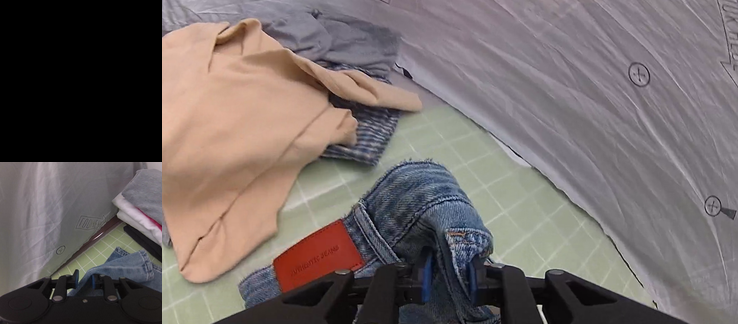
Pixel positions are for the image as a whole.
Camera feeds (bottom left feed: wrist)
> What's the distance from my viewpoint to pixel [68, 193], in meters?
0.175m
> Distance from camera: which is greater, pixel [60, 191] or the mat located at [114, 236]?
the mat located at [114, 236]
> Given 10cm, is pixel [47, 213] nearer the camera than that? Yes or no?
no
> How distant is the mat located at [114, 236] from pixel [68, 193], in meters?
0.217m
